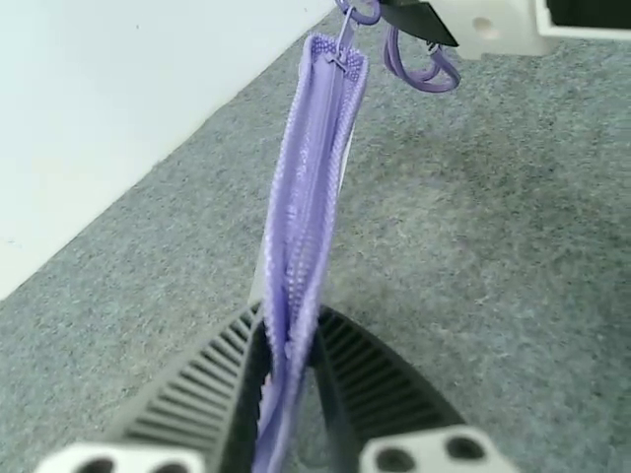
In camera coordinates, the surface at (62, 66) has a depth of 42cm.
From where the picture was taken, the surface at (614, 129) is about 35cm away.
Seen from the camera, the surface at (532, 136) lies at a depth of 38cm.
As for the surface at (514, 423) and the surface at (60, 255), the farther away is the surface at (60, 255).
The segment joining the surface at (532, 136) and the surface at (199, 106) has a length of 37cm.
In this photo, of the surface at (199, 106) and the surface at (436, 198), the more distant one is the surface at (199, 106).
The real-world distance between the surface at (614, 129) and the surface at (62, 66) is approximately 49cm.
